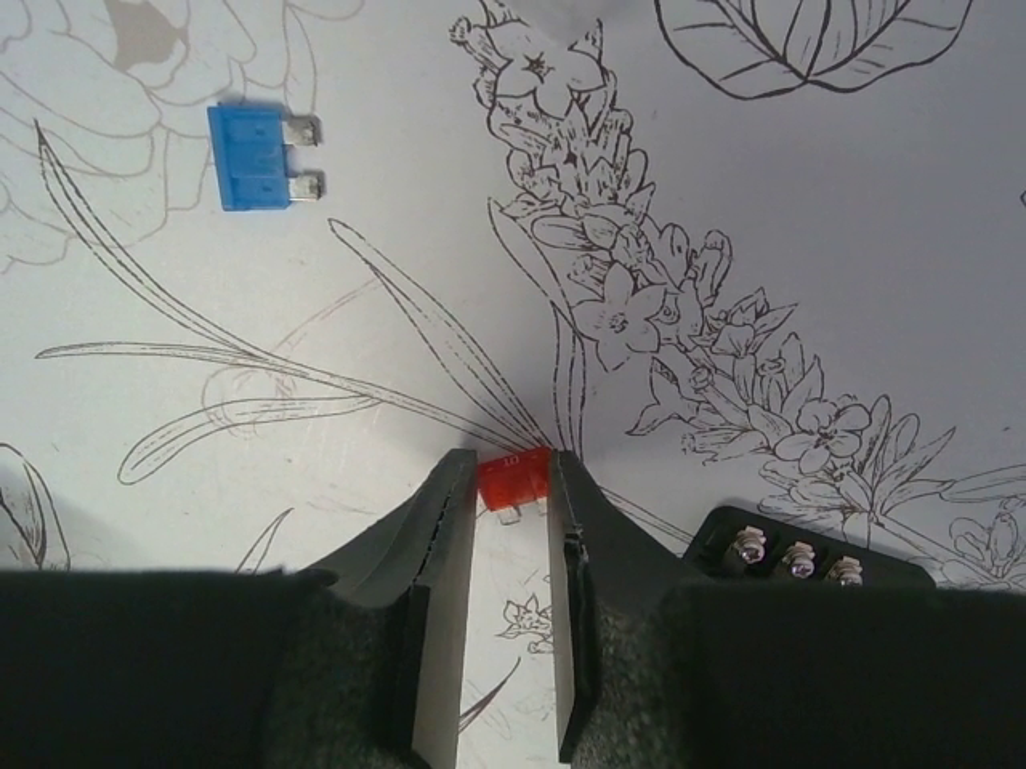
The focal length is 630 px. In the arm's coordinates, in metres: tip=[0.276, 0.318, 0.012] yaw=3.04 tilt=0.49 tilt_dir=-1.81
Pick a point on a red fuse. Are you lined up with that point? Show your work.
Red fuse: at (510, 481)
Spot straight below the gripper: (493, 461)
Gap right in the image ≈ 0.003 m
Gap up in the image ≈ -0.005 m
Image right, in the arm's axes = (cos(yaw), sin(yaw)) = (cos(3.04), sin(3.04)) = (-0.995, 0.101)
Image up, in the arm's axes = (-sin(yaw), cos(yaw)) = (-0.101, -0.995)
Move = gap right · image right + gap up · image up = 0.003 · (-0.995, 0.101) + (-0.005) · (-0.101, -0.995) = (-0.002, 0.005) m
New position = tip + move = (0.276, 0.318) + (-0.002, 0.005) = (0.274, 0.323) m
Distance to move = √((-0.002)² + 0.005²) = 0.005 m
Lined up (within 0.02 m)? 0.005 < 0.02, so yes
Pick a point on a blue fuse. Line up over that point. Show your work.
Blue fuse: at (250, 136)
Spot straight below the gripper: (493, 461)
Gap right in the image ≈ -0.045 m
Gap up in the image ≈ 0.073 m
Image right, in the arm's axes = (cos(yaw), sin(yaw)) = (cos(3.04), sin(3.04)) = (-0.995, 0.101)
Image up, in the arm's axes = (-sin(yaw), cos(yaw)) = (-0.101, -0.995)
Move = gap right · image right + gap up · image up = -0.045 · (-0.995, 0.101) + 0.073 · (-0.101, -0.995) = (0.037, -0.077) m
New position = tip + move = (0.276, 0.318) + (0.037, -0.077) = (0.313, 0.241) m
Distance to move = √(0.037² + (-0.077)²) = 0.085 m
Already lined up (within 0.02 m)? 0.085 ≥ 0.02, so no
